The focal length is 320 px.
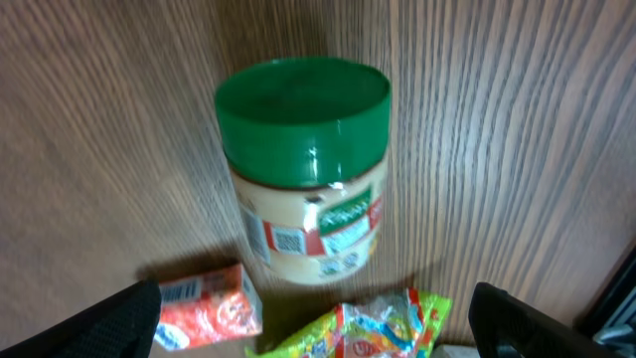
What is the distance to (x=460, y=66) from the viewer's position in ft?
0.538

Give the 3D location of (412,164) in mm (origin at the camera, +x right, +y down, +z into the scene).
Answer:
(60, -8, 198)

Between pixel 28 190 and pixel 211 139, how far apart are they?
0.101m

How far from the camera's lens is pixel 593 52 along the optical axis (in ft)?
0.565

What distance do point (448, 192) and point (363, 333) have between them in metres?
0.143

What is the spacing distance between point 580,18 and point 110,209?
0.269 m

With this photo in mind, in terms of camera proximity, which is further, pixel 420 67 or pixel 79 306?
pixel 79 306

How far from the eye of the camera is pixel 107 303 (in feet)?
0.244

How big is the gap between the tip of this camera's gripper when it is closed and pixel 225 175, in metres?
0.106

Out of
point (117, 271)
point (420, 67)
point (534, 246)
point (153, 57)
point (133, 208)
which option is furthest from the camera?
point (534, 246)

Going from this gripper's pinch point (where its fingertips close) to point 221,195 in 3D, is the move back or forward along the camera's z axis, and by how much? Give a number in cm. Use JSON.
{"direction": "forward", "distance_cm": 9.4}

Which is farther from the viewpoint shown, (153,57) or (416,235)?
(416,235)

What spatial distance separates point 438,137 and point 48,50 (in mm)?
193

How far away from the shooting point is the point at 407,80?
0.164 meters

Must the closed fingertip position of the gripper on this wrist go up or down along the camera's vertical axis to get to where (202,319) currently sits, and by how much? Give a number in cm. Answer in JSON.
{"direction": "down", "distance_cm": 5.7}

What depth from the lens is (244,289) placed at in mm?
211

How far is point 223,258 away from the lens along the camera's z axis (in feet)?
0.725

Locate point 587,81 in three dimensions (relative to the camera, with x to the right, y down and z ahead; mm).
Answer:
(156, -55, 182)

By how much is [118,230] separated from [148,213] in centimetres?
2.3

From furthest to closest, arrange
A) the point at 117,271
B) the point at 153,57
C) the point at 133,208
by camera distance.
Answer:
the point at 117,271 → the point at 133,208 → the point at 153,57

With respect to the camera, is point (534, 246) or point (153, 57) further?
point (534, 246)

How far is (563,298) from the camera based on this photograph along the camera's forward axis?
346 millimetres

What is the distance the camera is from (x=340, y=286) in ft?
0.862

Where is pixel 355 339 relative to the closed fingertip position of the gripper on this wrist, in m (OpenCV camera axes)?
(0.035, 0.103, 0.180)

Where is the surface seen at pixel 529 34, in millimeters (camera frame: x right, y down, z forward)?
(107, -72, 160)

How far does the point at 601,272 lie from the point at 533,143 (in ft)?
0.743

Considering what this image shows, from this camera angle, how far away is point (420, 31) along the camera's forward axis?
15.0 centimetres
